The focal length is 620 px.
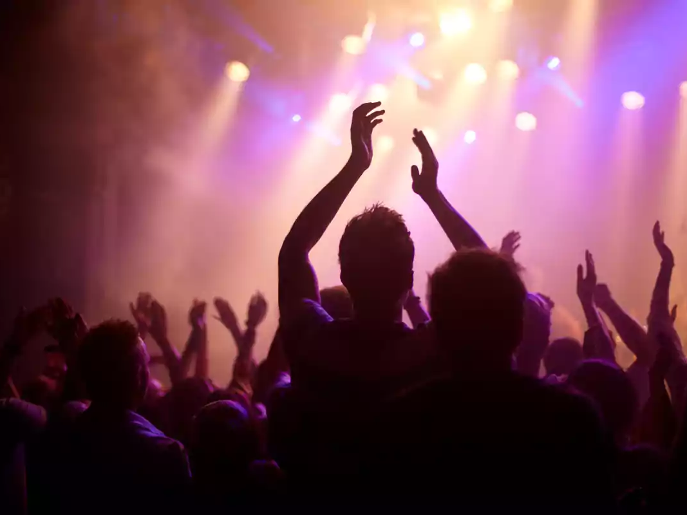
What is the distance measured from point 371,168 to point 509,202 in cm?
274

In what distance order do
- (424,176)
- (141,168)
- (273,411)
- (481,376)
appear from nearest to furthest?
(481,376)
(273,411)
(424,176)
(141,168)

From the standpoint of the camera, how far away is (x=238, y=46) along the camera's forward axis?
8081mm

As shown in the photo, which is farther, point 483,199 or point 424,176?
point 483,199

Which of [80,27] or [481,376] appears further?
[80,27]

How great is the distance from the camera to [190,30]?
754 cm

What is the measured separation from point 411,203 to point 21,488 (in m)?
10.1

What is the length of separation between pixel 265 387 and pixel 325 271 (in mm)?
9192

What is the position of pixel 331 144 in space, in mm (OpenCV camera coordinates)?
(-197, -1913, 10569)

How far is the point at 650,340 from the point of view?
285 cm

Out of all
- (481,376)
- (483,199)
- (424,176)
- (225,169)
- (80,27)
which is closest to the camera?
(481,376)

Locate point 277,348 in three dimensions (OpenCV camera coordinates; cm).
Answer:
(-23, 32, 221)

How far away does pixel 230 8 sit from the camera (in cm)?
765

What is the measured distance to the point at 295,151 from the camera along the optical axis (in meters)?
9.98

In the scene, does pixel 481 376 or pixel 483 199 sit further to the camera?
pixel 483 199

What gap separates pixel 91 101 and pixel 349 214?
5.74 metres

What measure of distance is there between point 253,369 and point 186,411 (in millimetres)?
882

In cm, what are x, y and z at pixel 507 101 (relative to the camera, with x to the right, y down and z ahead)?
(273, -260, 1044)

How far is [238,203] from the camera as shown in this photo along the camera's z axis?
31.2 ft

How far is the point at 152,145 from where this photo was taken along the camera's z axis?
776 cm

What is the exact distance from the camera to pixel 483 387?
1.13 metres

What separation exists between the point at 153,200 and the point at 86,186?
117 centimetres

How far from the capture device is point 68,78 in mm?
6498
